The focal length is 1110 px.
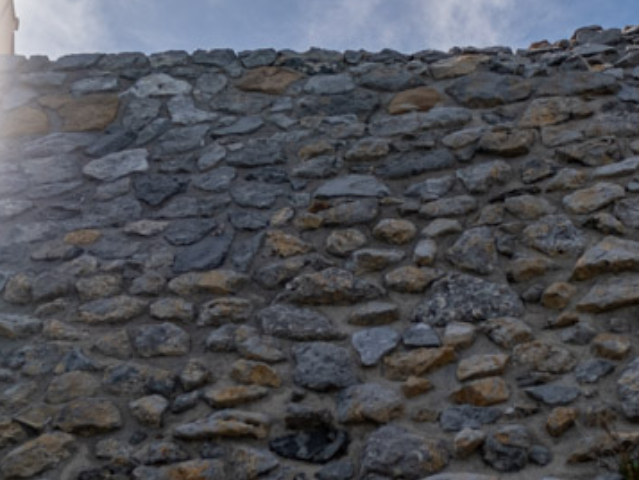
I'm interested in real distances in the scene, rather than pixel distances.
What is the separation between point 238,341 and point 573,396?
1.01 metres

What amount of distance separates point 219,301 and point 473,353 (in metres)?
0.83

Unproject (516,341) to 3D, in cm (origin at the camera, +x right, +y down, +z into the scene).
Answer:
(57, 29, 318)

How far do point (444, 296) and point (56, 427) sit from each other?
1176 millimetres

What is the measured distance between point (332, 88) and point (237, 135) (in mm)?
433

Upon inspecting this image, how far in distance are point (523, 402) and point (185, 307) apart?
44.1 inches

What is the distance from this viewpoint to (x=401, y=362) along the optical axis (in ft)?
10.5

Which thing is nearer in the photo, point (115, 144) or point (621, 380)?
point (621, 380)

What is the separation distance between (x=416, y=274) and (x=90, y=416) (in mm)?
1045

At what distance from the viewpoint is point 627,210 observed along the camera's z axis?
3.49 m

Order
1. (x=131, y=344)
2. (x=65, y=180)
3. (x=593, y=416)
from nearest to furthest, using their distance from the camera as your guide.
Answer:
(x=593, y=416) < (x=131, y=344) < (x=65, y=180)

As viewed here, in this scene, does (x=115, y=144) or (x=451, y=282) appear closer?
(x=451, y=282)

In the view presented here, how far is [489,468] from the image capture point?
285cm

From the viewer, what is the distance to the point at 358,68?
4.44 m

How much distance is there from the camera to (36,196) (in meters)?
4.06

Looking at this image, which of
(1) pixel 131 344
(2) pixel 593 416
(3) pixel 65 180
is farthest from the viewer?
(3) pixel 65 180

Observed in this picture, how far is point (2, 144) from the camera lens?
4332mm

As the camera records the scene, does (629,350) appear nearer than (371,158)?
Yes

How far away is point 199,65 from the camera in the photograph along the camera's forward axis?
458 cm

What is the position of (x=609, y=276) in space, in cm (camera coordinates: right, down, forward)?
(88, 11, 330)

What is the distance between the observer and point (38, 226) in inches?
155

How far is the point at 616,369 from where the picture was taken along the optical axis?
9.94 feet

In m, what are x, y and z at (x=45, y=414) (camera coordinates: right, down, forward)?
(-0.76, 0.49, 3.26)
